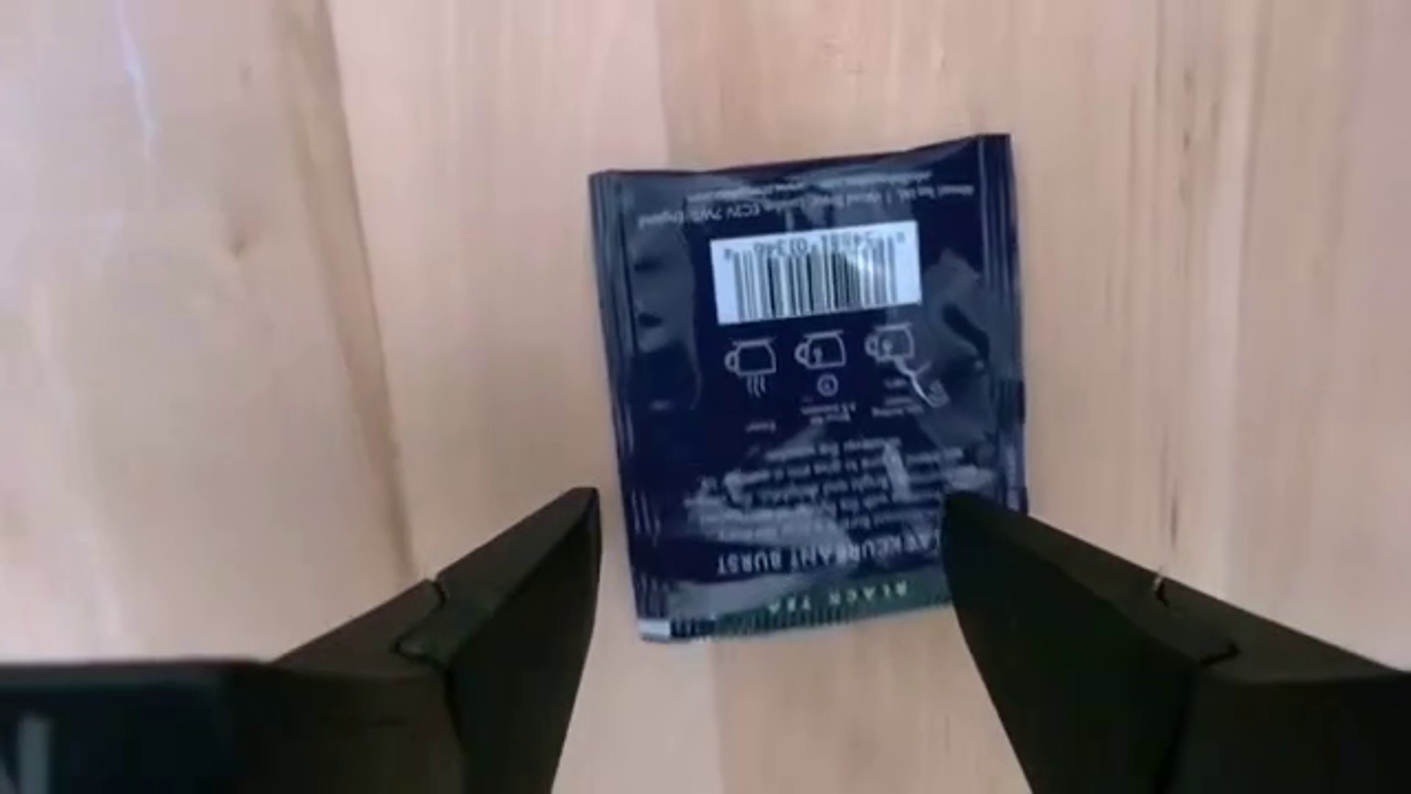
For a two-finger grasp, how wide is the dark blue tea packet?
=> Approx. 6.4 cm
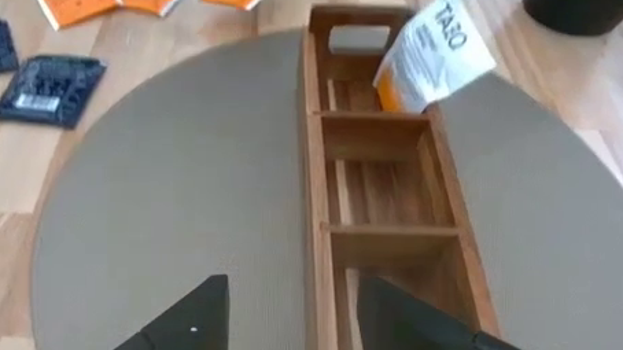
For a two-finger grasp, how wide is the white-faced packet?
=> Approx. 7.6 cm
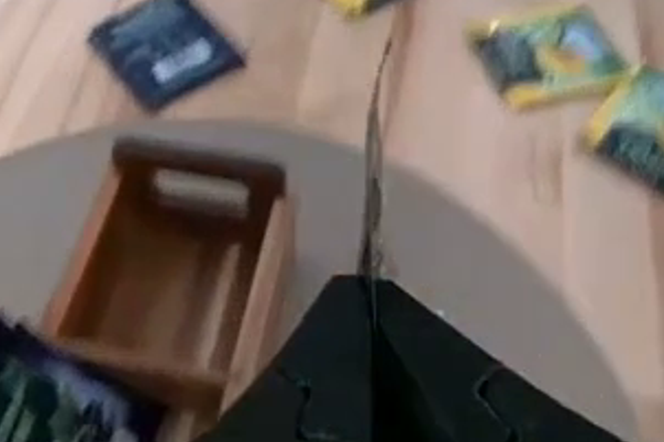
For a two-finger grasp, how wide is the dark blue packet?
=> Approx. 6.5 cm
